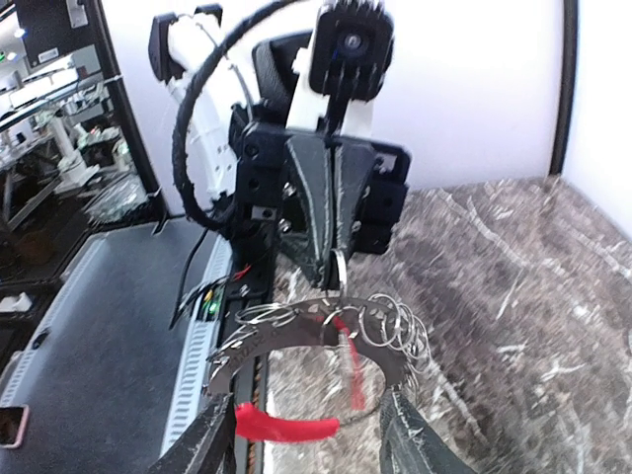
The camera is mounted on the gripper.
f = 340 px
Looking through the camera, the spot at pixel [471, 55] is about 58.3 cm away.
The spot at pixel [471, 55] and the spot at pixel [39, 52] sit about 96.1 cm from each other.
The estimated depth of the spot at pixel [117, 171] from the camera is 106.2 cm.
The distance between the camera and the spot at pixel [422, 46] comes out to 57.7 cm.
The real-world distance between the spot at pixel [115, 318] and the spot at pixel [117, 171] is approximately 74.1 cm.
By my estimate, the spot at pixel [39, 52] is 52.4 cm from the camera.
